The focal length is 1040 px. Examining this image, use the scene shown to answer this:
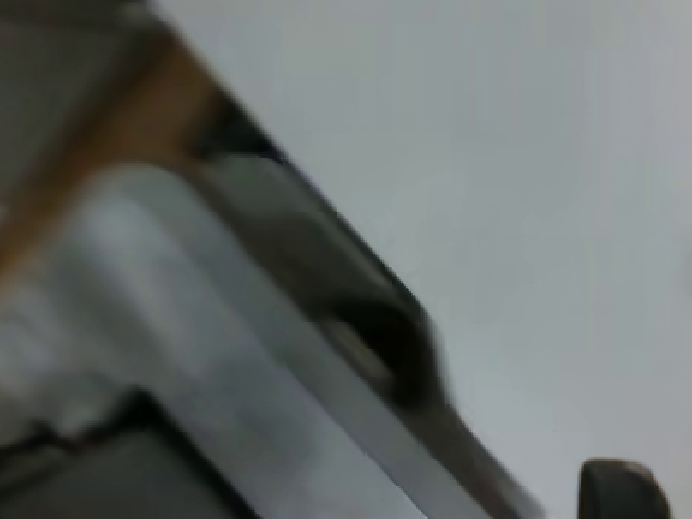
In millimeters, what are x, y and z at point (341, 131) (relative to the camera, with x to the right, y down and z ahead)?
(-2, -56, 454)

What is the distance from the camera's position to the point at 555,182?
0.42m

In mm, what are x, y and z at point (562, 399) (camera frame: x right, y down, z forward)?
(92, 60, 439)

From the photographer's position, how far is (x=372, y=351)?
468mm

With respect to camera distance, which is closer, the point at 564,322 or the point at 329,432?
the point at 564,322

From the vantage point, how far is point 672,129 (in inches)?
15.78

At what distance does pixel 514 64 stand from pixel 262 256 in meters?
0.14

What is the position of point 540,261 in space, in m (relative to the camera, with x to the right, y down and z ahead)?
(0.081, 0.001, 0.431)

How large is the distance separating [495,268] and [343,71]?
107mm

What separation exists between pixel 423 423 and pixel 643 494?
1.166 feet

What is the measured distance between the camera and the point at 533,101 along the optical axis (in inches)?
16.52

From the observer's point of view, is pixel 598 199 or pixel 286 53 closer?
pixel 598 199

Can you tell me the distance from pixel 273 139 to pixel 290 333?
8.8 cm

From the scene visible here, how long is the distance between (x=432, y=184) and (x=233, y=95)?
101 millimetres

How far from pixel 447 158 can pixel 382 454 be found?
0.14m

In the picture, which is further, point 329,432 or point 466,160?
point 329,432

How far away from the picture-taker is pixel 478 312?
0.45m

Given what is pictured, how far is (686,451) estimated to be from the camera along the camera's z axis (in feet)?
1.39

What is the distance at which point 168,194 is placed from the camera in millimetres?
486

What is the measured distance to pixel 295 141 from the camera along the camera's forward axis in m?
0.46

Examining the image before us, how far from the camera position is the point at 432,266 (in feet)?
1.48
